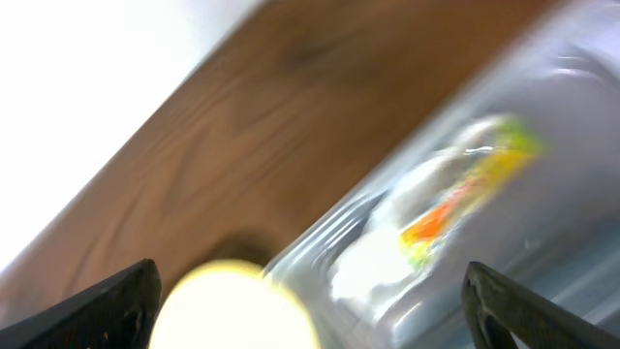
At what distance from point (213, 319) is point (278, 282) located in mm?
90

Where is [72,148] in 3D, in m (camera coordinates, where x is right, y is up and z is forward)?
(-0.266, 0.028, 0.353)

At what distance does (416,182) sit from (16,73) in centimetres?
35.6

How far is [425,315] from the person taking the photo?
0.890 feet

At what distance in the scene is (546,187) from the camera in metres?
0.253

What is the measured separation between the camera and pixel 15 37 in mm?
257

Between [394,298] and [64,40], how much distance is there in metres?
0.363

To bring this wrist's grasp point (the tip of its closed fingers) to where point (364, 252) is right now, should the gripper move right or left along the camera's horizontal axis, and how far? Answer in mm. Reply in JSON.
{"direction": "right", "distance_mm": 49}

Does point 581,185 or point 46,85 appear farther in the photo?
point 46,85

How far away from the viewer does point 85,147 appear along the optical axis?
1.194 ft

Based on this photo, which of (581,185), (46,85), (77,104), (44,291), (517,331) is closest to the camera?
(517,331)

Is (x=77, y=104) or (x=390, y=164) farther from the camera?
(x=77, y=104)

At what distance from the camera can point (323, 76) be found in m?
0.326

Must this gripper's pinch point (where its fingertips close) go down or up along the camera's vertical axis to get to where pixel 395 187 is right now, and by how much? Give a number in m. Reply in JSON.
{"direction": "up", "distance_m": 0.022}

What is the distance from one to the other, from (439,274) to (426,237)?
0.038 meters

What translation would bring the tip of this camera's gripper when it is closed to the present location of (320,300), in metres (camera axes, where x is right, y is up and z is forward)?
(0.012, -0.082, 0.194)

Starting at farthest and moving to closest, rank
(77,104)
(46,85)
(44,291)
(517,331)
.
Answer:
(44,291) > (77,104) > (46,85) > (517,331)

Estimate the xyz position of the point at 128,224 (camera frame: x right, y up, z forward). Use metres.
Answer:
(-0.219, -0.063, 0.384)

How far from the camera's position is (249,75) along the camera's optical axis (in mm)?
351

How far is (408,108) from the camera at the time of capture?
298 millimetres

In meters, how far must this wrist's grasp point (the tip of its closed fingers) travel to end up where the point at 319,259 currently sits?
0.203

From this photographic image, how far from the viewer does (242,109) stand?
0.350 meters

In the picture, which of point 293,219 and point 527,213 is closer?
point 527,213

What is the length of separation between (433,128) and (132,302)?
10.19 inches

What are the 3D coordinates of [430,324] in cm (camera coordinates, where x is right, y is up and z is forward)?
(10.7, -13.1, 27.0)

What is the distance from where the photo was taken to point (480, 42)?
0.284 metres

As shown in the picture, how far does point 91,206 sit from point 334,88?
0.344 m
